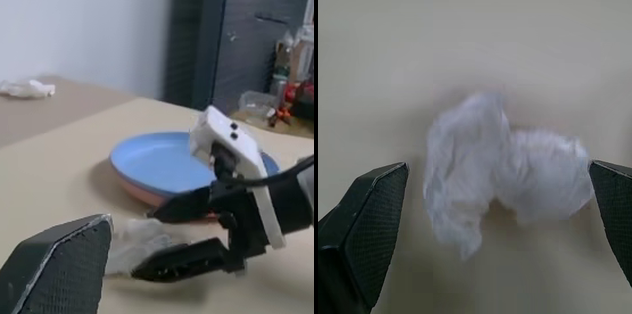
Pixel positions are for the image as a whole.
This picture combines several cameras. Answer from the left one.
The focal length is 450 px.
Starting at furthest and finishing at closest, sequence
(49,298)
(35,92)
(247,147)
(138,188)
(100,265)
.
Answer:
(35,92), (138,188), (247,147), (100,265), (49,298)

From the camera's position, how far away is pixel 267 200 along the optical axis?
0.313 metres

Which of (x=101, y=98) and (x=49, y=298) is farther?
(x=101, y=98)

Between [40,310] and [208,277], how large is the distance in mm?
300

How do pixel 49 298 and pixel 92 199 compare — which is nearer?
pixel 49 298

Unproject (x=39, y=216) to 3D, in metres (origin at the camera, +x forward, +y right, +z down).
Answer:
(0.422, -0.105, 0.055)

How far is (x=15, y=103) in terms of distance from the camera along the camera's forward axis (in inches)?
28.88

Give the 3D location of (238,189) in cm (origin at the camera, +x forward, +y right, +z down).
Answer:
(32.2, 5.9, 2.4)

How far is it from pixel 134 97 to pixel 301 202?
1.836 feet

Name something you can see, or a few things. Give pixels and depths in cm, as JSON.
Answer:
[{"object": "pink plate", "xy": [160, 190], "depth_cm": 42.2}]

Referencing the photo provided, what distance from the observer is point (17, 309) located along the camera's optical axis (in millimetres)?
65

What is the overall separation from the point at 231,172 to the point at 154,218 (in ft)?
0.281

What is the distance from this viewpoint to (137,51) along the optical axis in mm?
1140

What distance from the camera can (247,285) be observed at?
1.142 ft

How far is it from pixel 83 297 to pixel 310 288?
30.9cm

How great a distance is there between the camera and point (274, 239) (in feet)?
1.046

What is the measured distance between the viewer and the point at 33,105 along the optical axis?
73.8cm

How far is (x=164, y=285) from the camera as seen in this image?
0.341 meters
